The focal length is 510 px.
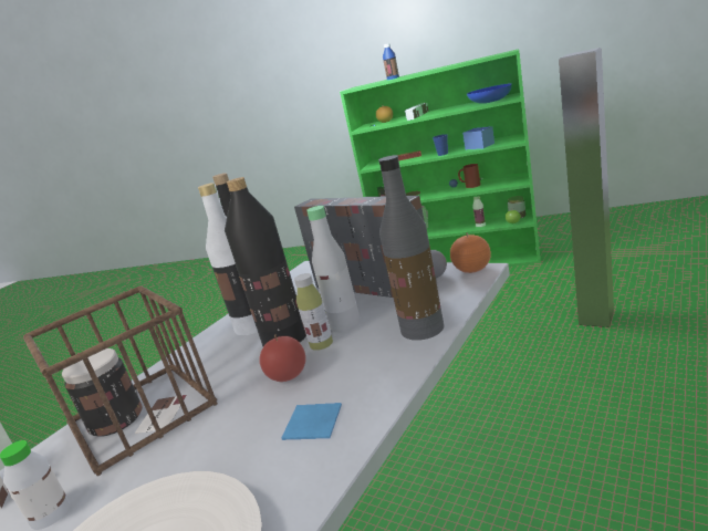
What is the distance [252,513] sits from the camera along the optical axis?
0.55 metres

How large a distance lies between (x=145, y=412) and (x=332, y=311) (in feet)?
1.16

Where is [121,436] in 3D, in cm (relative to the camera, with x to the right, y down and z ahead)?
(-32.8, 24.1, 71.5)

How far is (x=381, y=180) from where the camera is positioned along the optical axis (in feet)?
9.00

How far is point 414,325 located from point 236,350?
1.156 ft

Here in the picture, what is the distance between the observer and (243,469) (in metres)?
0.65

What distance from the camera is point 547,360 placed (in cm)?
172.6

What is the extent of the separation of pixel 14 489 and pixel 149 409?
179 millimetres

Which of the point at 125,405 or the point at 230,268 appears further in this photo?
the point at 230,268

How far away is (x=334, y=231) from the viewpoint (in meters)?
1.05

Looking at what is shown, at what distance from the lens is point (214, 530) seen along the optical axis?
1.840 ft

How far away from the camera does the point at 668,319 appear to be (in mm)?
1787

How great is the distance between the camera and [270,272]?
87.5 centimetres

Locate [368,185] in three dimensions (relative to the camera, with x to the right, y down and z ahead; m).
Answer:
(0.079, -0.416, 2.616)

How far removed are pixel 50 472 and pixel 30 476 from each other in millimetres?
27

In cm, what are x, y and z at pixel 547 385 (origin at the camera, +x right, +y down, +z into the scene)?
(61.2, 37.8, 160.4)

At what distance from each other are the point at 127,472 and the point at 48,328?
275 mm

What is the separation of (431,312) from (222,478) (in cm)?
40.5

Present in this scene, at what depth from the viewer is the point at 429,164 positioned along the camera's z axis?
8.651ft
